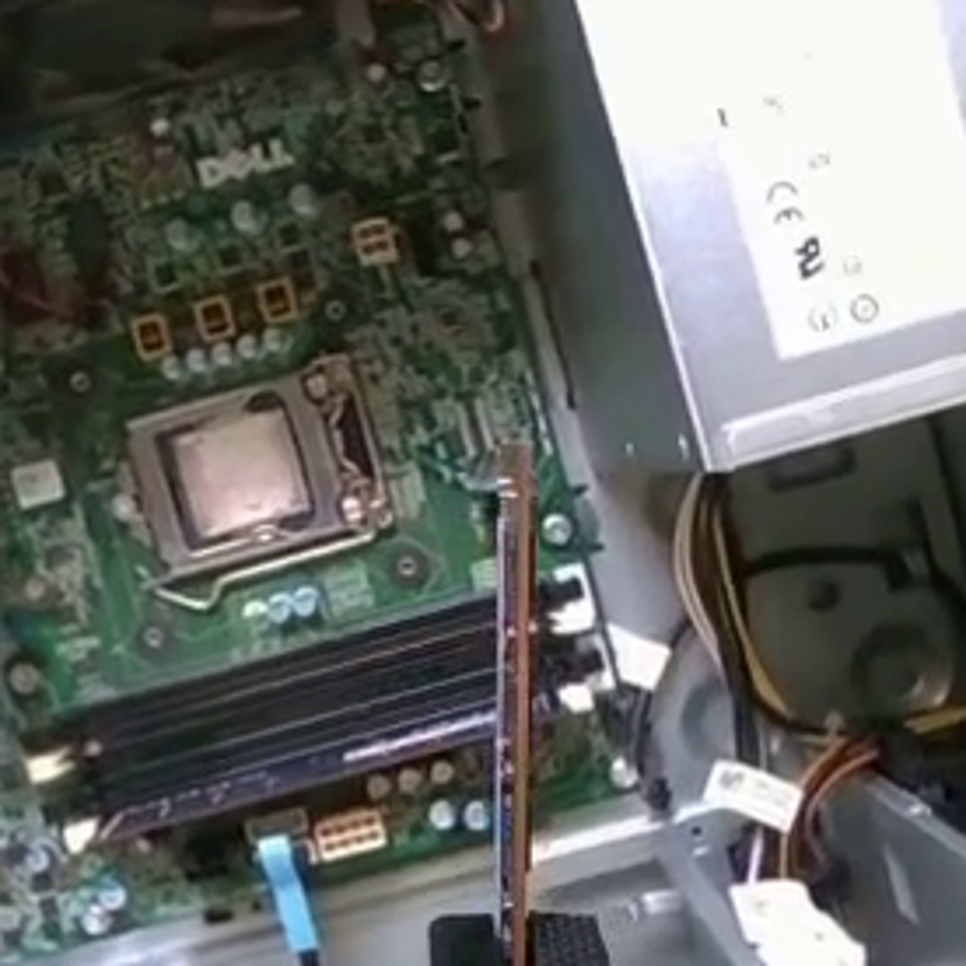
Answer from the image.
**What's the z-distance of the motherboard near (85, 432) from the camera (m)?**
0.393 metres

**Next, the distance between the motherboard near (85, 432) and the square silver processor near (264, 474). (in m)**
0.053 metres

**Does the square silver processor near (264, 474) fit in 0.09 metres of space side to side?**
Yep

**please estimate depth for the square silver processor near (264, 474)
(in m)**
0.388 metres

